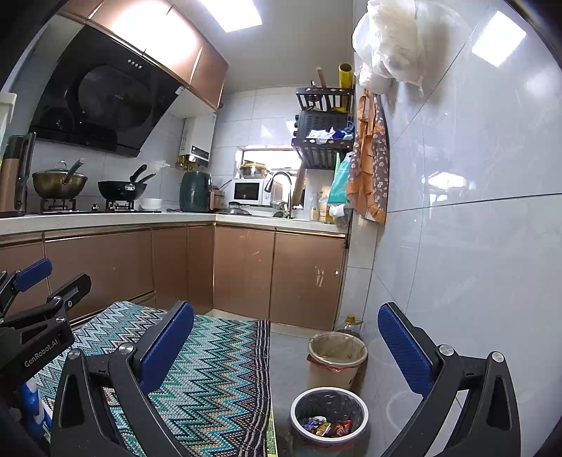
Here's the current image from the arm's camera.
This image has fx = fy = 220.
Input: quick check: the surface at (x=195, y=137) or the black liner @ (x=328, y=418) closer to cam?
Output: That's the black liner @ (x=328, y=418).
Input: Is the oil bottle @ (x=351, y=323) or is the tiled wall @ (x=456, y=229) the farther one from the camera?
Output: The oil bottle.
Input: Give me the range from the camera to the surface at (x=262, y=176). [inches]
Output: The camera is 79.9 in from the surface at (x=262, y=176).
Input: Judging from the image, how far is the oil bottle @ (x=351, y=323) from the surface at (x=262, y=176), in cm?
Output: They're about 154.2 cm apart.
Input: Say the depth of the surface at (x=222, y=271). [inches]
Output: 59.3 in, roughly.
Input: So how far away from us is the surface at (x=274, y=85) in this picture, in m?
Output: It's about 1.861 m away.
